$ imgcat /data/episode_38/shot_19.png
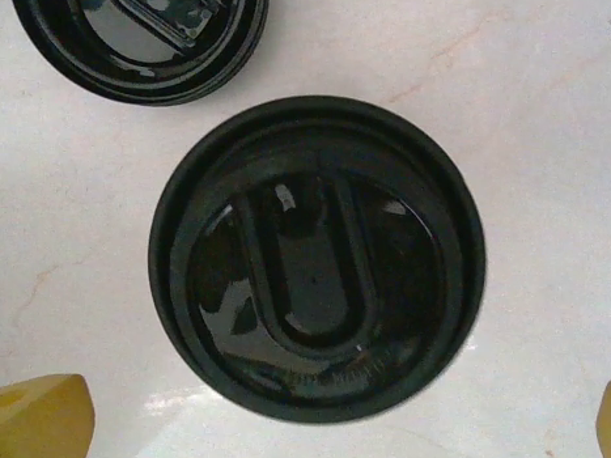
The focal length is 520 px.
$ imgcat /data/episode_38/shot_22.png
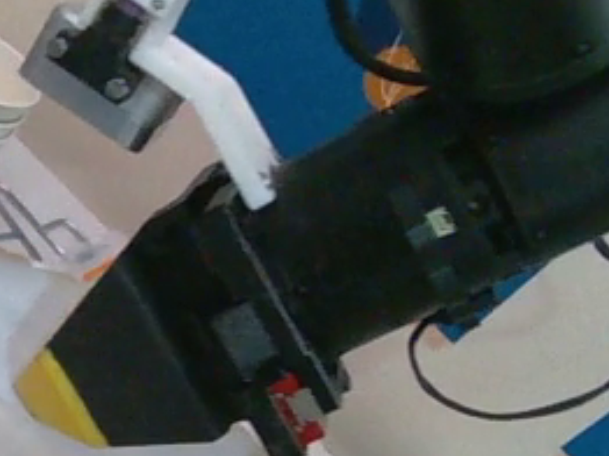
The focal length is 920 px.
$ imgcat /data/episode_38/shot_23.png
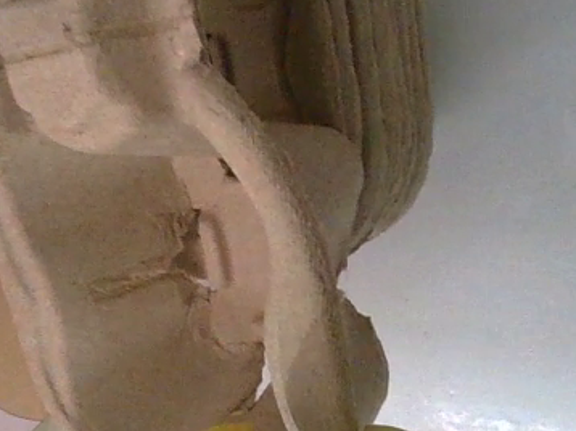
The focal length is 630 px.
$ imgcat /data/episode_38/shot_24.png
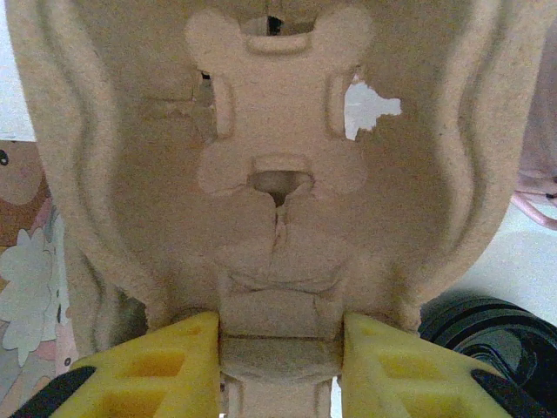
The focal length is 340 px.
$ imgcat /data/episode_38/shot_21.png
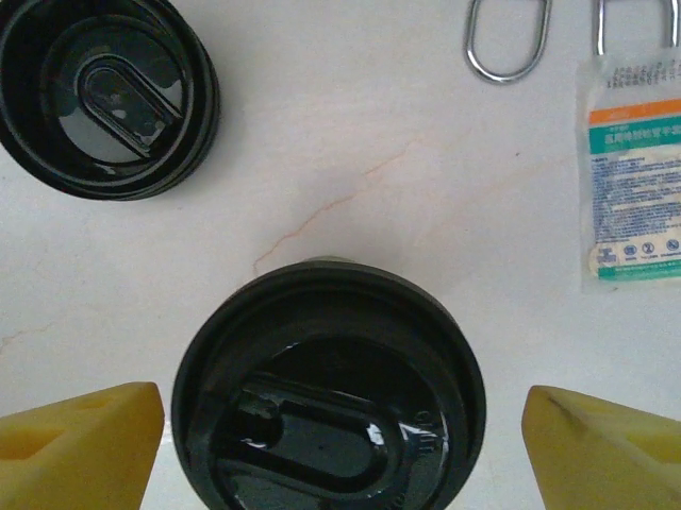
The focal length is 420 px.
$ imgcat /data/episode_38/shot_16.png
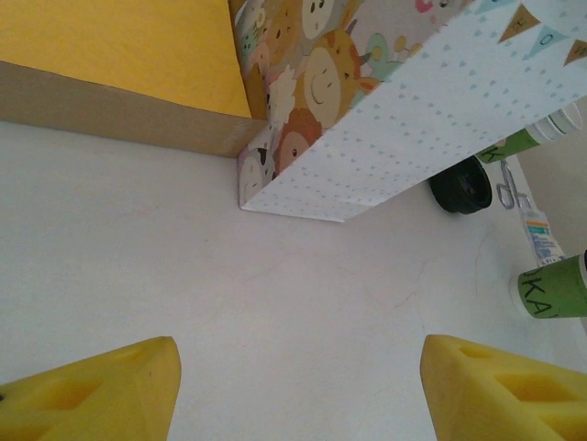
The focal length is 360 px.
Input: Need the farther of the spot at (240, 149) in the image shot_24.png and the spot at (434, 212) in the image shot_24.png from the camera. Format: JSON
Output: {"estimate": "spot at (240, 149) in the image shot_24.png"}
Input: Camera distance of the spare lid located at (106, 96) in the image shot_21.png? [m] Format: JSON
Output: {"estimate_m": 0.182}
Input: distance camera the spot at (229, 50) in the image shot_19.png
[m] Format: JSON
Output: {"estimate_m": 0.189}
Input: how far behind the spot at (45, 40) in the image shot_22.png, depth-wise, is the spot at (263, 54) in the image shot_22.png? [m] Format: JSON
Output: {"estimate_m": 0.586}
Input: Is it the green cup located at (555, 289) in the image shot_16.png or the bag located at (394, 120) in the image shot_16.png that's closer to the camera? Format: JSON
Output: {"estimate": "bag"}
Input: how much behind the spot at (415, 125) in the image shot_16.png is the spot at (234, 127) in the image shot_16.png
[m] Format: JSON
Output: {"estimate_m": 0.063}
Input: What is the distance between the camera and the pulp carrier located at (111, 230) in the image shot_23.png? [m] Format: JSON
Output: {"estimate_m": 0.133}
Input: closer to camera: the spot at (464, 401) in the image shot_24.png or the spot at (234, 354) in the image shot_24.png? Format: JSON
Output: {"estimate": "spot at (464, 401) in the image shot_24.png"}
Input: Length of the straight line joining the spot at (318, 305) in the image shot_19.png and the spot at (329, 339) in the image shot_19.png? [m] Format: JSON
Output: {"estimate_m": 0.009}
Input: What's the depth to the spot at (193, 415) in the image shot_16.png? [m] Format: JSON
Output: {"estimate_m": 0.229}
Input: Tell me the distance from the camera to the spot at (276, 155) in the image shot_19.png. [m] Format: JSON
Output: {"estimate_m": 0.122}
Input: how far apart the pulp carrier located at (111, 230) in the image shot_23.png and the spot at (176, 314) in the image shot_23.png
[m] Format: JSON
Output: {"estimate_m": 0.024}
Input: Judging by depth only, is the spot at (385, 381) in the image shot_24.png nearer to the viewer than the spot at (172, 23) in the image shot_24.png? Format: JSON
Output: {"estimate": true}
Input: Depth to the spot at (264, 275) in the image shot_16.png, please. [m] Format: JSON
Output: {"estimate_m": 0.296}
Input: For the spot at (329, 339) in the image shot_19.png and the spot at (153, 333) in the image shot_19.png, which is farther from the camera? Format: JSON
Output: {"estimate": "spot at (153, 333) in the image shot_19.png"}
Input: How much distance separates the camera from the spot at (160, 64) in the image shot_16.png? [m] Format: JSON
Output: {"estimate_m": 0.282}
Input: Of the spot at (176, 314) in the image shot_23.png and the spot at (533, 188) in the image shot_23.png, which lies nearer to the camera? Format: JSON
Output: {"estimate": "spot at (176, 314) in the image shot_23.png"}
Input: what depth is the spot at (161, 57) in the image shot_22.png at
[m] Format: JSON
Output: {"estimate_m": 0.234}
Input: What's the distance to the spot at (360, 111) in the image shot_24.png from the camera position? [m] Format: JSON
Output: {"estimate_m": 0.200}
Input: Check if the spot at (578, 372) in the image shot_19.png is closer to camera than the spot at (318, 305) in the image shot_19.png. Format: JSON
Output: {"estimate": false}
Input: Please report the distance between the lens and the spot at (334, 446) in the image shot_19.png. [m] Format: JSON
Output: {"estimate_m": 0.271}
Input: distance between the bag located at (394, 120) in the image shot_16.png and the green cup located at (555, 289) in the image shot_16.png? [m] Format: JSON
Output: {"estimate_m": 0.404}
